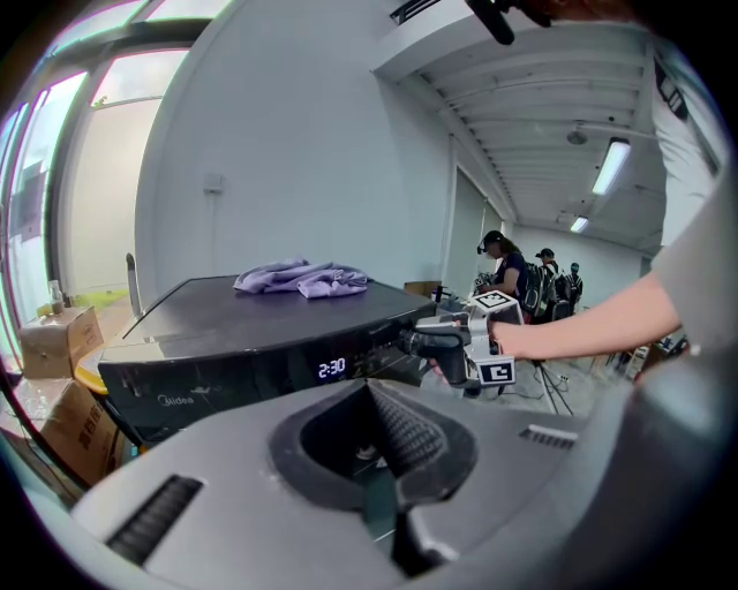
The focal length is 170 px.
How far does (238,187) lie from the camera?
58.6 cm

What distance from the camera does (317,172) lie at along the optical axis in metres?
0.784

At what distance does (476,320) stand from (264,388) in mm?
305

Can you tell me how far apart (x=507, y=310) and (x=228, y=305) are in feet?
1.568

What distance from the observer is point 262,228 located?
2.325 ft

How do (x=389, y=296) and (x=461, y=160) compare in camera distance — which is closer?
(x=389, y=296)

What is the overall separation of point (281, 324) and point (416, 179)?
4.909 feet

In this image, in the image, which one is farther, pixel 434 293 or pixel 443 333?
pixel 434 293

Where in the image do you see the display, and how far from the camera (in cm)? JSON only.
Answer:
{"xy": [332, 367], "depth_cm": 22.1}

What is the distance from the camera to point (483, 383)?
212mm

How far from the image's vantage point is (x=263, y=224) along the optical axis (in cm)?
70.6

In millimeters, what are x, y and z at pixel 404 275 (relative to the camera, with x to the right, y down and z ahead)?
(288, -160, 1417)

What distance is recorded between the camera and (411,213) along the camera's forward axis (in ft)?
4.223

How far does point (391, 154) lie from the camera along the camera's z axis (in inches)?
40.23

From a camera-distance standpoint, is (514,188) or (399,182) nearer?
(399,182)

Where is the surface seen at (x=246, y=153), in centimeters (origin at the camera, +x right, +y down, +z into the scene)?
(-55.1, -63.6, 55.1)

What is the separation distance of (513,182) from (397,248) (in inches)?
119.44

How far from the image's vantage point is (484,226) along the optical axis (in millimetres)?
2741
